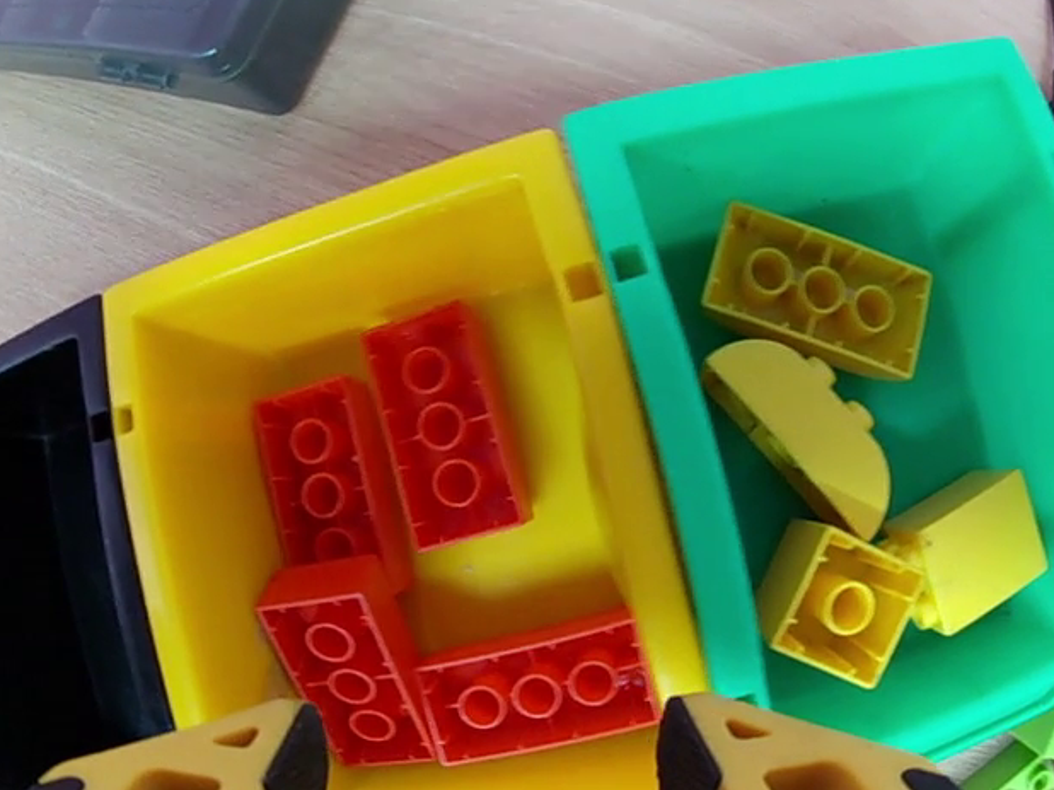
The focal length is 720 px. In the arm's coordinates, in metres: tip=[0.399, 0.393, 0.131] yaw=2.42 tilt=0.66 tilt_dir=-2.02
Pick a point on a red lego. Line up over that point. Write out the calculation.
Red lego: pixel (447, 422)
Where the gripper would land: (567, 612)
Gap right in the picture ~ -0.032 m
Gap up in the picture ~ 0.054 m
Picture right, in the arm's axes = (cos(yaw), sin(yaw)) = (cos(2.42), sin(2.42)) = (-0.751, 0.661)
Picture up, in the arm's axes = (-sin(yaw), cos(yaw)) = (-0.661, -0.751)
Move = gap right * picture right + gap up * picture up = -0.032 * (-0.751, 0.661) + 0.054 * (-0.661, -0.751) = (-0.012, -0.062) m
Goal = tip + move = (0.399, 0.393) + (-0.012, -0.062) = (0.387, 0.331) m
Length of the move = sqrt((-0.012)**2 + (-0.062)**2) = 0.063 m
Lined up before moving (within 0.02 m)? 0.063 >= 0.02, so no
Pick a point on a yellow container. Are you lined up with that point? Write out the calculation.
Yellow container: pixel (261, 314)
Where the gripper would land: (567, 612)
Gap right in the picture ~ -0.076 m
Gap up in the picture ~ 0.081 m
Picture right, in the arm's axes = (cos(yaw), sin(yaw)) = (cos(2.42), sin(2.42)) = (-0.751, 0.661)
Picture up, in the arm's axes = (-sin(yaw), cos(yaw)) = (-0.661, -0.751)
Move = gap right * picture right + gap up * picture up = -0.076 * (-0.751, 0.661) + 0.081 * (-0.661, -0.751) = (0.004, -0.111) m
Goal = tip + move = (0.399, 0.393) + (0.004, -0.111) = (0.403, 0.282) m
Length of the move = sqrt(0.004**2 + (-0.111)**2) = 0.111 m
Lined up (within 0.02 m)? 0.111 >= 0.02, so no
